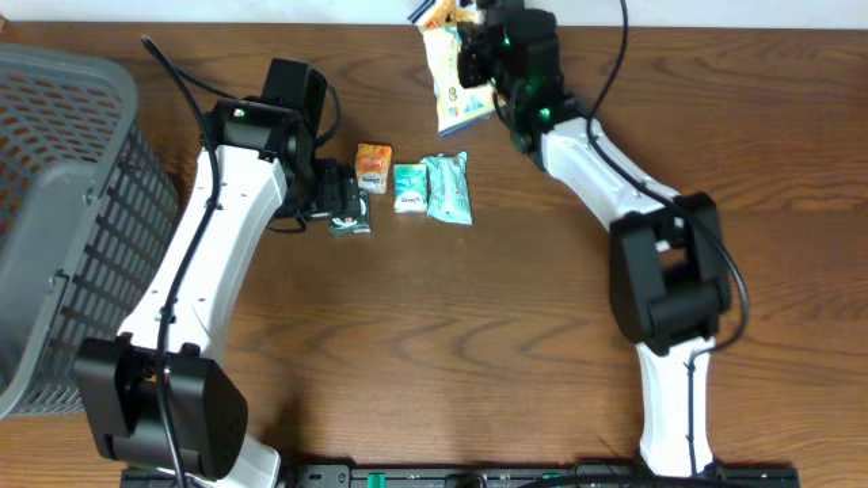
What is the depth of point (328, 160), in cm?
71.1
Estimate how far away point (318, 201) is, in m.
0.701
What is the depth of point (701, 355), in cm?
59.0
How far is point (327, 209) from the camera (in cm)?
69.9
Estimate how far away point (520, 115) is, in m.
0.723
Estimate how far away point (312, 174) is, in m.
0.652
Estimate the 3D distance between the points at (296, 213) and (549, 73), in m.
0.330
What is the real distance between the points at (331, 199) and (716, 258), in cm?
40.2
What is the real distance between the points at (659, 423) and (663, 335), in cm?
13.5
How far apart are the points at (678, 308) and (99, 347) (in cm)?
46.4
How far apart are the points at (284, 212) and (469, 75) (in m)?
0.314
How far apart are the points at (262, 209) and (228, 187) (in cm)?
3.5
